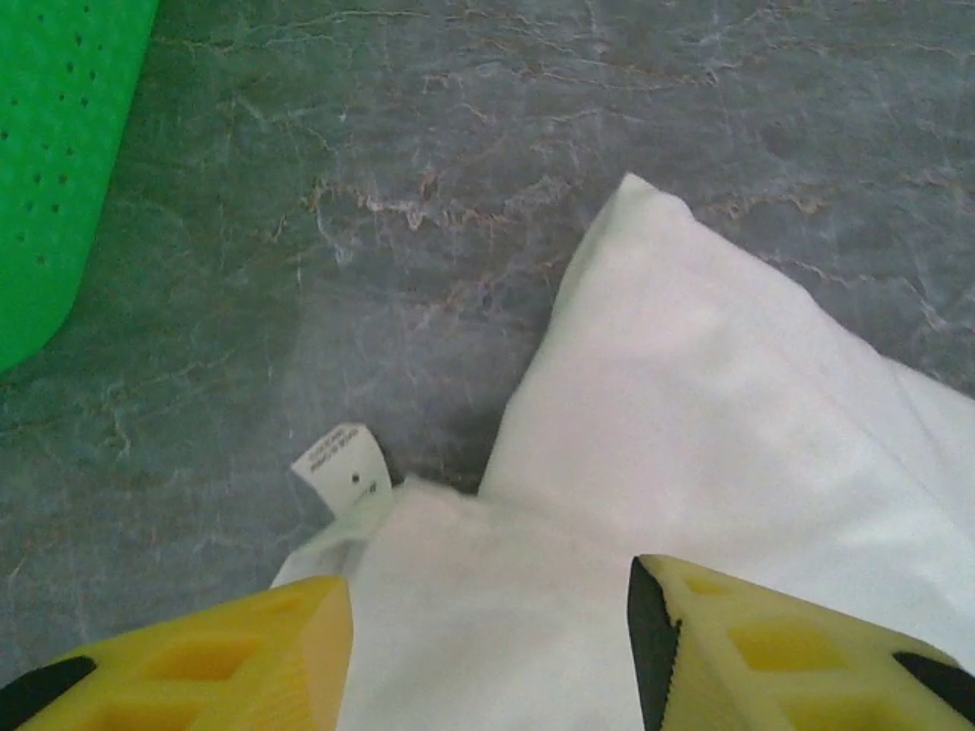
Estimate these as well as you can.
Want the cloth at column 695, row 418 closer to the image centre? Push it from which side, left or right?
right
If you counted objects on each side of the photo's vertical midline, which side's count, left or right, would include the cloth at column 695, row 418?
right
